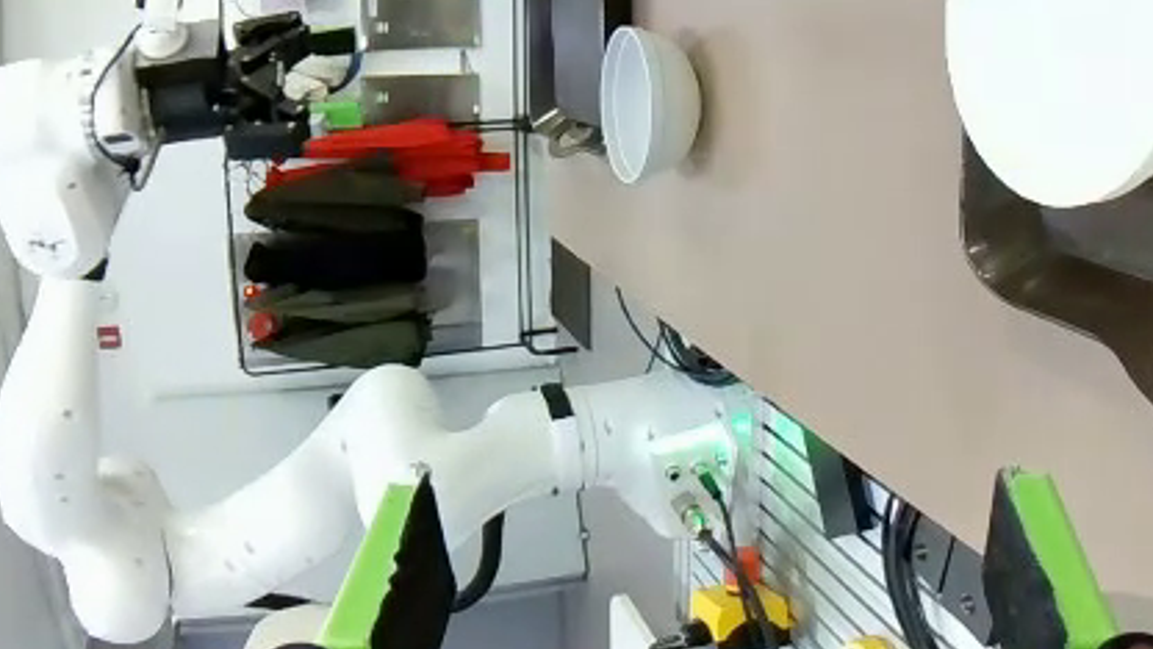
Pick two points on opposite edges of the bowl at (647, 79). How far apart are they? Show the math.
Actual size ≈ 9.9 cm
Opposite edges: (649, 31), (649, 176)
Size in the image = 176 - 31 = 145 px
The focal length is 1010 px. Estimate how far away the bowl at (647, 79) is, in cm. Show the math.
Depth = focal length * actual size / size in the image = 1010 * 9.9 / 145 = 69.0 cm
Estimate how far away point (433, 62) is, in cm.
416.0
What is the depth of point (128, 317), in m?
3.82
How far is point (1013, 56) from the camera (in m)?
0.32
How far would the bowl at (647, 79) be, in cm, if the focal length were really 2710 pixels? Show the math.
Depth = focal length * actual size / size in the image = 2710 * 9.9 / 145 = 185.0 cm
